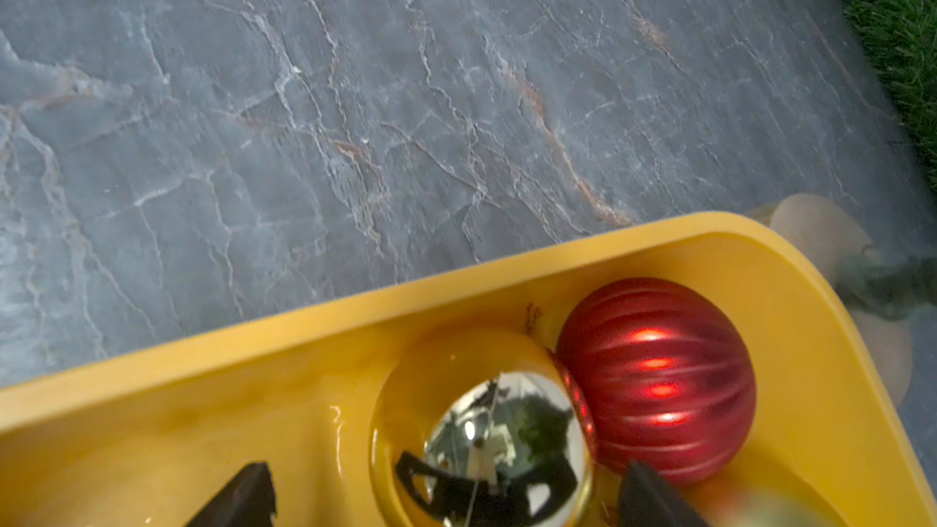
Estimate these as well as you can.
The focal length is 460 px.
(1) Rotate this image 180 degrees: would the red bauble at pixel (650, 347) then appear higher than the shiny gold bauble at pixel (482, 458)?
Solution: no
(2) Suppose the red bauble at pixel (650, 347) and the shiny gold bauble at pixel (482, 458) swapped spots. In the image, which side of the shiny gold bauble at pixel (482, 458) would the red bauble at pixel (650, 347) then be on: left or right?
Solution: left
(3) Nudging the shiny pale gold ornament at pixel (769, 515) sideways with fingers on its right side in the camera's view: toward the gripper or away from the gripper?
Solution: toward the gripper
(4) In normalised coordinates running from -1 at the right edge to +1 at the left edge, is the red bauble at pixel (650, 347)'s horizontal coordinate negative or positive?
Solution: negative
(5) If someone pokes the left side of the shiny pale gold ornament at pixel (769, 515) from the camera's perspective, does it slide closer or farther with respect to the shiny gold bauble at pixel (482, 458)?
Solution: farther
